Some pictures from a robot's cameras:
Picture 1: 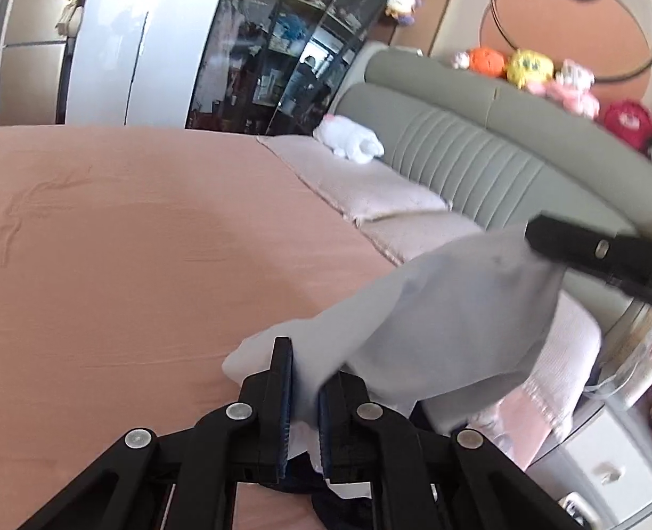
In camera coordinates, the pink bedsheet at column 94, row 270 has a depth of 39.2 cm.
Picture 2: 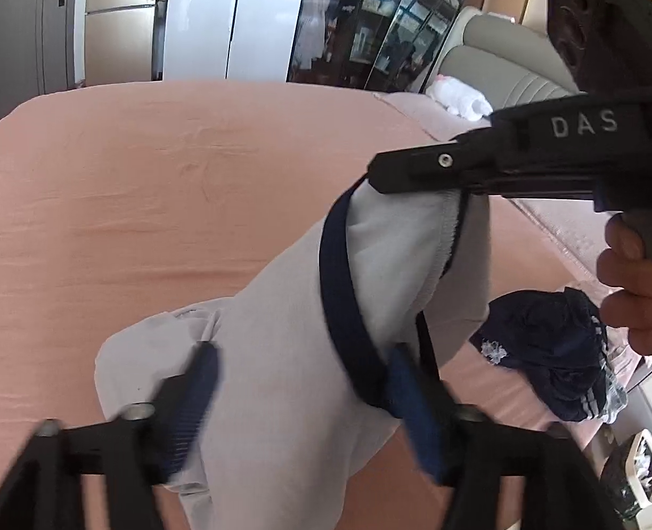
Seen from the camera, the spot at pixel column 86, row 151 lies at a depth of 50.8 cm.
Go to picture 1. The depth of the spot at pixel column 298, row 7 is 163.8 cm.
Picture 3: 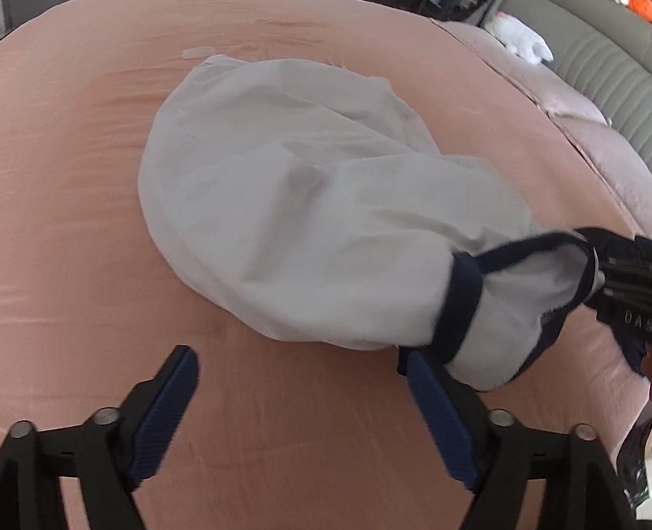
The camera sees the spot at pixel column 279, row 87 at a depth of 29.7 cm.
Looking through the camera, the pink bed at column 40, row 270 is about 15.9 cm away.
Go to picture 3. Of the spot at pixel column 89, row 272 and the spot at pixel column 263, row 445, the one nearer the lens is the spot at pixel column 263, row 445.
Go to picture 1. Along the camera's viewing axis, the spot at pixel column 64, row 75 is 116.0 cm out.
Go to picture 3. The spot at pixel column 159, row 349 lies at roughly 16.0 cm from the camera.
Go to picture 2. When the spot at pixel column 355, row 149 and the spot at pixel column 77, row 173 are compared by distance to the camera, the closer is the spot at pixel column 77, row 173.
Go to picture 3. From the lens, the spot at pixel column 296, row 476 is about 14.2 cm away.
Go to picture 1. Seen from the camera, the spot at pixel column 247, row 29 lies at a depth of 160.4 cm.
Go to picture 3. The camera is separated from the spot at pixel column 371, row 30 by 64.9 cm.
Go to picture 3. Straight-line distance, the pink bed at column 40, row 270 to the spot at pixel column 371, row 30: 82.4 cm.
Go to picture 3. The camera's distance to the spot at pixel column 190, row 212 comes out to 18.9 cm.
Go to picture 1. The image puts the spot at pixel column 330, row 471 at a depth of 6.2 cm.
